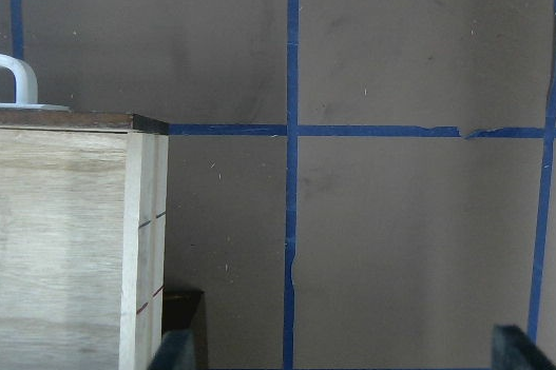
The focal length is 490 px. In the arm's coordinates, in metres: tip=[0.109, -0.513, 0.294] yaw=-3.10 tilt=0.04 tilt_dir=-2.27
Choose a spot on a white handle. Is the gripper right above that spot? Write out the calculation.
White handle: pixel (24, 77)
Where the gripper would land: (309, 200)
Error right in the picture ≈ -0.176 m
Error up in the picture ≈ 0.102 m
Picture right, in the arm's axes = (cos(yaw), sin(yaw)) = (cos(-3.10), sin(-3.10)) = (-0.999, -0.042)
Picture up, in the arm's axes = (-sin(yaw), cos(yaw)) = (0.042, -0.999)
Move = error right × picture right + error up × picture up = -0.176 × (-0.999, -0.042) + 0.102 × (0.042, -0.999) = (0.180, -0.095) m
Goal = tip + move = (0.109, -0.513) + (0.180, -0.095) = (0.289, -0.608) m
Distance to move = √(0.180² + (-0.095)²) = 0.204 m
Lined up (within 0.02 m)? 0.204 ≥ 0.02, so no
